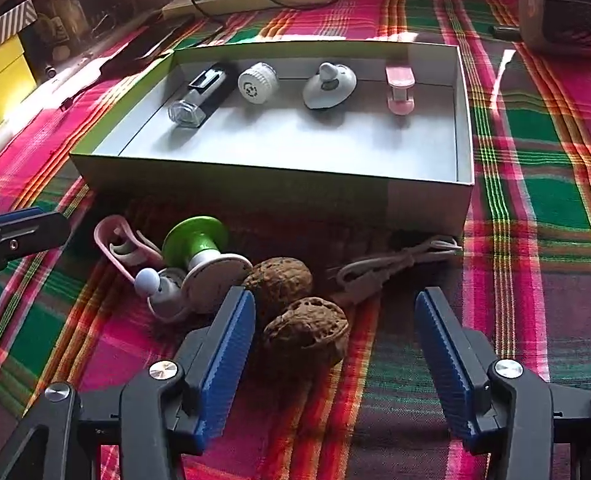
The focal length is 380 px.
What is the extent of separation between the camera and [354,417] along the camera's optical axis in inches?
5.22

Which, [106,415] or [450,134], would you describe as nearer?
[106,415]

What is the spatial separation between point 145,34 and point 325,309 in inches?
18.62

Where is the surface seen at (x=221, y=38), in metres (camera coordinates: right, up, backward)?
(-0.090, 0.227, -0.383)

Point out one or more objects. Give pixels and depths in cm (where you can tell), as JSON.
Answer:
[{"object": "small white-and-grey knob", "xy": [163, 290], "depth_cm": 16.0}, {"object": "pale cord", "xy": [390, 263]}, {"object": "pink loop clip", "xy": [120, 244], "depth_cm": 19.3}]

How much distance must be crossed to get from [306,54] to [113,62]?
0.265 m

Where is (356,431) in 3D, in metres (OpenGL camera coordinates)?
(0.021, -0.073, -0.129)

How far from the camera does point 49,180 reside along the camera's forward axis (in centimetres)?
27.0

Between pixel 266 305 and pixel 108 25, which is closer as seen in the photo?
pixel 266 305

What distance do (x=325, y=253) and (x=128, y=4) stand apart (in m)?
0.660

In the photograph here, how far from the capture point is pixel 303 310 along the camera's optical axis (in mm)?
136

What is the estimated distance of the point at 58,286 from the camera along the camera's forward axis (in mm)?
197

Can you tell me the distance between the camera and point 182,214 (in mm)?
214

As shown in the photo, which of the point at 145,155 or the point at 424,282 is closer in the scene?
the point at 424,282

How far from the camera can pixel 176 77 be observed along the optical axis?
305mm

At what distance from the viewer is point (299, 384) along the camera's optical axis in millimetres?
145

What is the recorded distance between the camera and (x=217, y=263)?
0.150m

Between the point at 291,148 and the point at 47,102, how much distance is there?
37.0 cm
